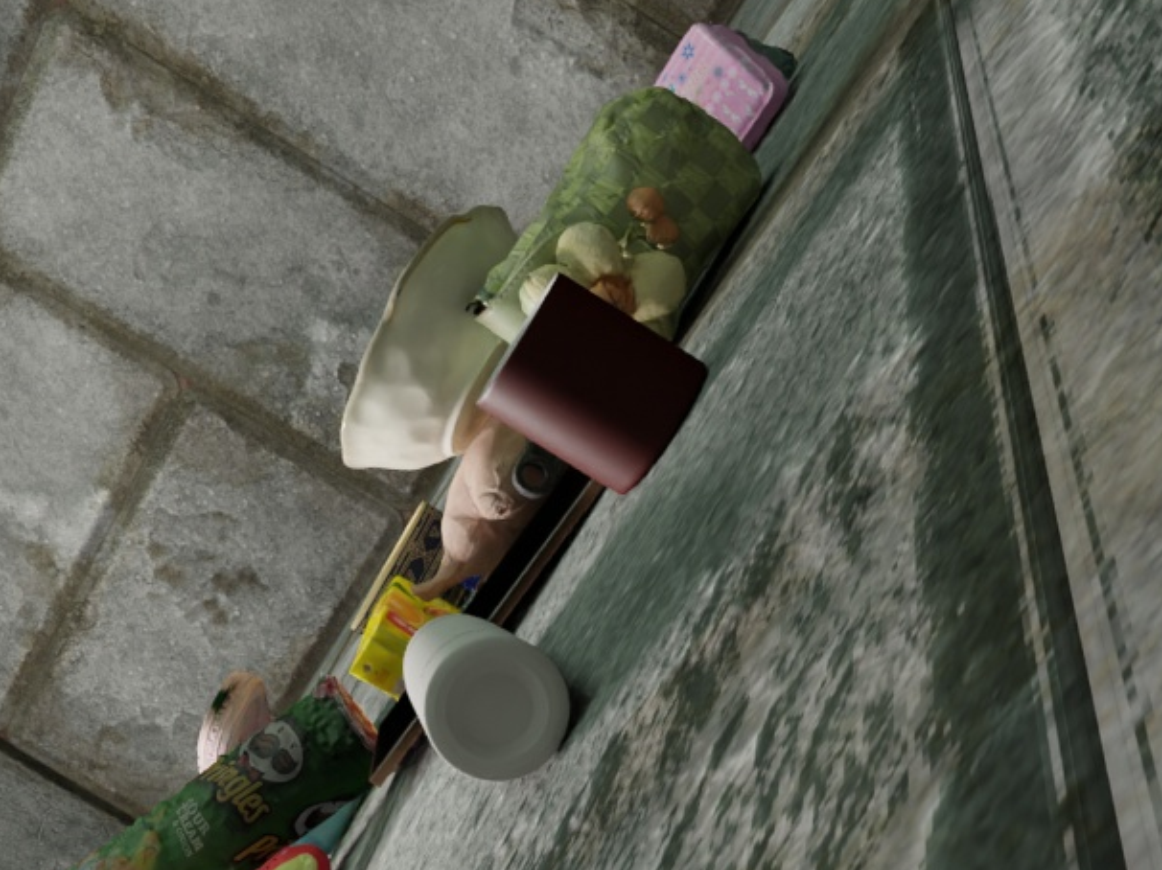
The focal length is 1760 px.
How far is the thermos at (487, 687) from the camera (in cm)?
73.1
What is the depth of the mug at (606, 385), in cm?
84.5
